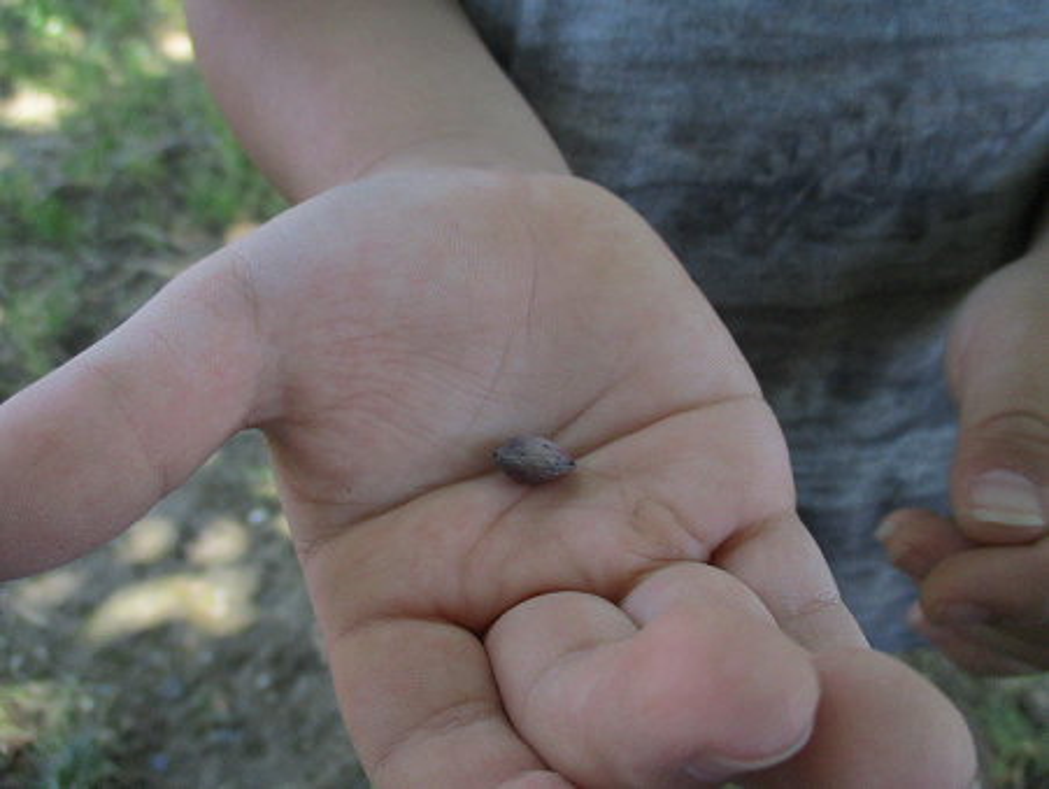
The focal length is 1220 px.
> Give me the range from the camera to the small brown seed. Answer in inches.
6.8
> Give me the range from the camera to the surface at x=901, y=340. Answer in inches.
9.0
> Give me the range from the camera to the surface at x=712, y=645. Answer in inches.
5.2
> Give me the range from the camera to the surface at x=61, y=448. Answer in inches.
5.6
